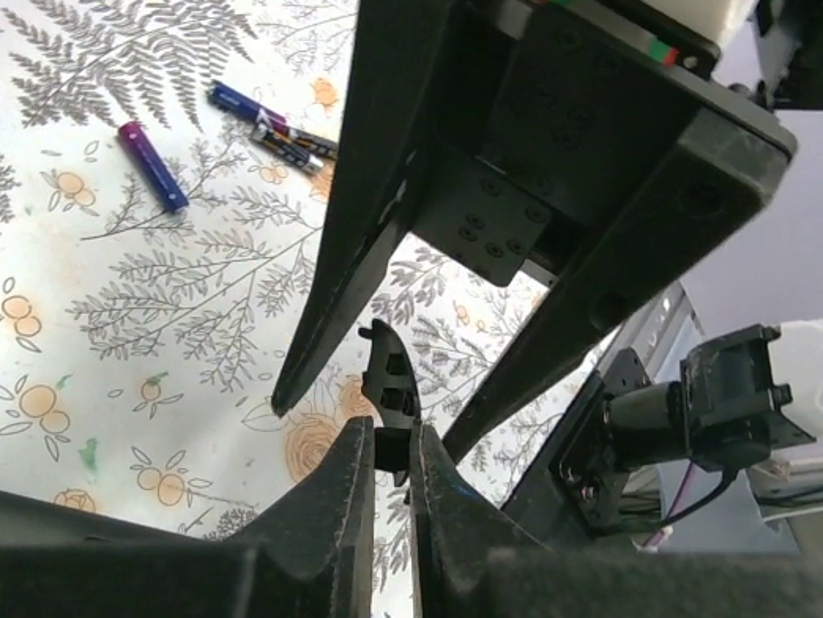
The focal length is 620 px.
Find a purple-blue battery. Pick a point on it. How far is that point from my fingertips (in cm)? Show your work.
Where the fingertips would meet: pixel (393, 436), depth ≈ 14.9 cm
Purple-blue battery: pixel (133, 136), depth ≈ 27.4 cm
Ahead = object depth - fingertip depth = 27.4 - 14.9 = 12.5 cm
Right of the fingertips ≈ -11.7 cm
Down from the fingertips ≈ -11.9 cm
Distance = √(ahead² + right² + down²) = √(12.5² + (-11.7)² + (-11.9)²) = 20.9 cm
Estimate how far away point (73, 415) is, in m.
0.235
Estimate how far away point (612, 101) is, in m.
0.130
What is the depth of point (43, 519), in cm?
20.5
